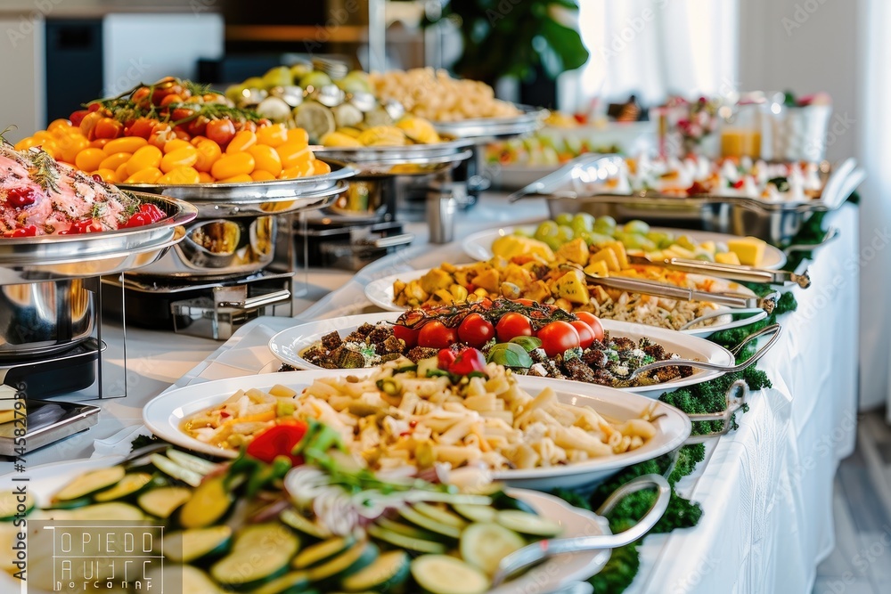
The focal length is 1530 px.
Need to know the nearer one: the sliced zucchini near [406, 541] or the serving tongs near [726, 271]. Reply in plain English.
Going with the sliced zucchini.

